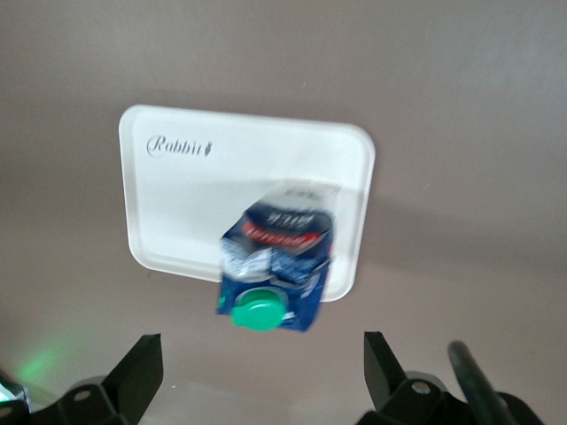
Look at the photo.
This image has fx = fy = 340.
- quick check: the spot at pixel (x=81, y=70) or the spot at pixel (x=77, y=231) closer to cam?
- The spot at pixel (x=81, y=70)
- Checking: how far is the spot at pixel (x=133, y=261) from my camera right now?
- 49.2cm
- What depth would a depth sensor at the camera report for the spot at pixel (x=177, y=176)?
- 42.8cm
